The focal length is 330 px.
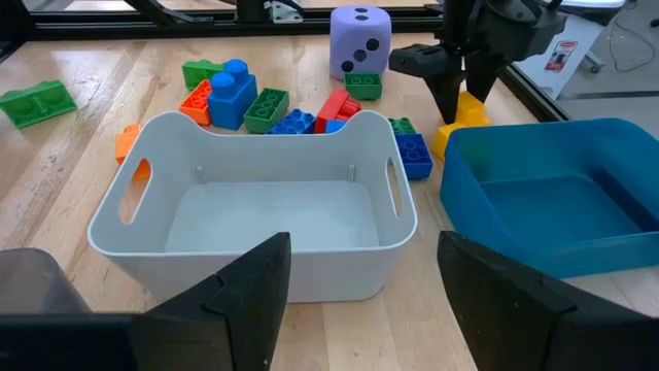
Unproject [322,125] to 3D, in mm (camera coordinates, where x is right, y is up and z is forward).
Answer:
(-9, 67, 358)

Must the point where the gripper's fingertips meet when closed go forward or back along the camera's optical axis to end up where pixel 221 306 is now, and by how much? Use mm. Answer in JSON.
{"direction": "back", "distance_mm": 50}

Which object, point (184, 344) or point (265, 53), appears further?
point (265, 53)

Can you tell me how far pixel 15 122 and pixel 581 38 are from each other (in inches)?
86.41

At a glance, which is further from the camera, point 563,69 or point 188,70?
point 563,69

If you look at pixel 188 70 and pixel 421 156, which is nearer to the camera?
pixel 421 156

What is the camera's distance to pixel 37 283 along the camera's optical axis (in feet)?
0.560

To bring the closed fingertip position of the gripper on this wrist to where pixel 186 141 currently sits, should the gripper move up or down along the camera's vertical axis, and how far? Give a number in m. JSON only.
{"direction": "up", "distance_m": 0.058}

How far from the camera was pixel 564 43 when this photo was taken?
1.688 metres

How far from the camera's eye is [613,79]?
226.3cm

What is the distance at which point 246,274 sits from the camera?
0.241 ft

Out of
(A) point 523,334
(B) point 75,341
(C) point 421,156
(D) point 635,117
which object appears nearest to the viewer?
(B) point 75,341

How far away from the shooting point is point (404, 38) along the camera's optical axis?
578mm

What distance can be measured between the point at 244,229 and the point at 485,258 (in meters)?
0.237

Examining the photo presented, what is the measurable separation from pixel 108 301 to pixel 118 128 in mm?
224

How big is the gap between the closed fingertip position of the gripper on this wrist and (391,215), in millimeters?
144

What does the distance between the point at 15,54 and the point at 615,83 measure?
298.3cm

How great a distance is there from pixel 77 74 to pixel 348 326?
50.2 cm

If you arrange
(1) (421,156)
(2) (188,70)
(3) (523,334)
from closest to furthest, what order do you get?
(3) (523,334) < (1) (421,156) < (2) (188,70)

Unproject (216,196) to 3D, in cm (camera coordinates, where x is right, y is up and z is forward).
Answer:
(-10.8, -0.9, 31.3)

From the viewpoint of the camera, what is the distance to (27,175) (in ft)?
1.072

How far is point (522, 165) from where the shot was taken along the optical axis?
0.332 meters

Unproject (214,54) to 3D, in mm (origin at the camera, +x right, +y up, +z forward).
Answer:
(-182, 208, 518)

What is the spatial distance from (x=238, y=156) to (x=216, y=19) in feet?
1.260

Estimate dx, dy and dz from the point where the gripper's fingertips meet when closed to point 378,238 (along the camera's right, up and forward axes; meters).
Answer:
(0.030, -0.025, 0.176)

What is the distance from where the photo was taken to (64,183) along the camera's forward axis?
0.321 metres

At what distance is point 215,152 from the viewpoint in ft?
0.978
